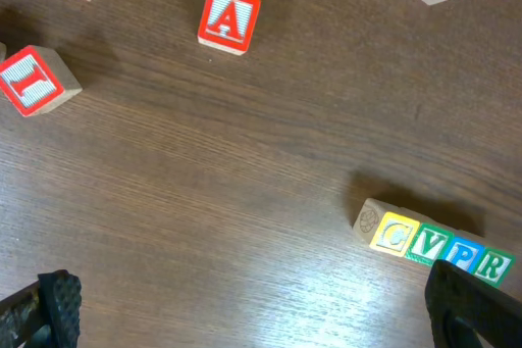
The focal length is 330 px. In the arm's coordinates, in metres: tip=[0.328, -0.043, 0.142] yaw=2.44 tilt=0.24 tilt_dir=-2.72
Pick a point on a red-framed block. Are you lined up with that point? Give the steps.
Red-framed block: at (35, 79)
Spot straight below the gripper: (219, 167)
Error right in the image ~ -0.106 m
Error up in the image ~ 0.060 m
Image right, in the arm's axes = (cos(yaw), sin(yaw)) = (cos(2.44), sin(2.44)) = (-0.764, 0.645)
Image up, in the arm's axes = (-sin(yaw), cos(yaw)) = (-0.645, -0.764)
Move = error right * image right + error up * image up = -0.106 * (-0.764, 0.645) + 0.060 * (-0.645, -0.764) = (0.042, -0.114) m
New position = tip + move = (0.328, -0.043) + (0.042, -0.114) = (0.370, -0.157) m
Length of the move = sqrt(0.042**2 + (-0.114)**2) = 0.121 m
Lined up (within 0.02 m)? 0.121 >= 0.02, so no
